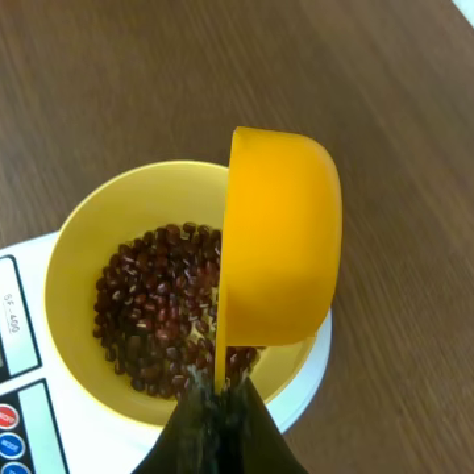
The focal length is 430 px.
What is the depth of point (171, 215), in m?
0.23
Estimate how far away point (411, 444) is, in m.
0.25
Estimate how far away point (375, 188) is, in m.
0.32
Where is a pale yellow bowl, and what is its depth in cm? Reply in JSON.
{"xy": [170, 191], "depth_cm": 21.8}
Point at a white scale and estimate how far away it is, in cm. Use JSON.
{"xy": [17, 421], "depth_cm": 21.3}
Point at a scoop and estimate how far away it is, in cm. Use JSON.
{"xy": [281, 228], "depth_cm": 10.7}
